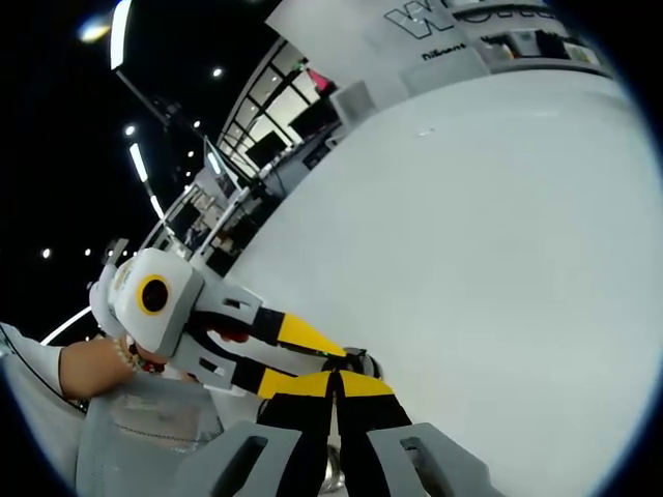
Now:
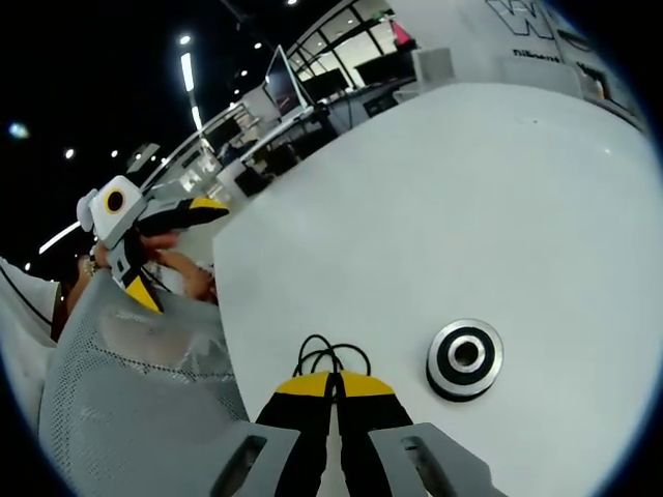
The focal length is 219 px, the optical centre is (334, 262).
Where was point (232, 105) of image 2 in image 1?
[187, 188]
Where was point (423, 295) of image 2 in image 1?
[328, 336]
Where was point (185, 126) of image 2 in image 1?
[149, 216]
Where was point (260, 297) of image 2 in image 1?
hidden
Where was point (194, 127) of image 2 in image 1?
[156, 216]
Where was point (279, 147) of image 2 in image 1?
[239, 222]
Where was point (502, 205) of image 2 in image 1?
[391, 235]
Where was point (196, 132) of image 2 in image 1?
[159, 220]
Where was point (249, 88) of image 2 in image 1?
[198, 169]
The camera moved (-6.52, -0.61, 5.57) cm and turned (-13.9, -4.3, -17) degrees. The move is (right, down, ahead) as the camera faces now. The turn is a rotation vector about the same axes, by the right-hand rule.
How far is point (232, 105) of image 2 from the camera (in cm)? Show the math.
Same point in image 1: (187, 188)
Lens distortion: too large to triangulate
Depth by eye ≈ 350.7 cm
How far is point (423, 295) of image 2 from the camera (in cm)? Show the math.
Same point in image 1: (328, 336)
Lens distortion: small
With the camera's turn undone = (328, 336) rotated by (13.9, 4.3, 17) degrees = (331, 279)
Parallax in x = 331 − 423 = -92 px
Pixels from centre = 331 − 334 = -3 px
Depth = (focal length × move right − pixels from centre × move ahead) / parallax = (219 × (-6.52) − (-3) × 5.57) / (-92) = (-1427.88 − (-16.71)) / (-92) = -1411.17 / (-92) = 15.3 cm
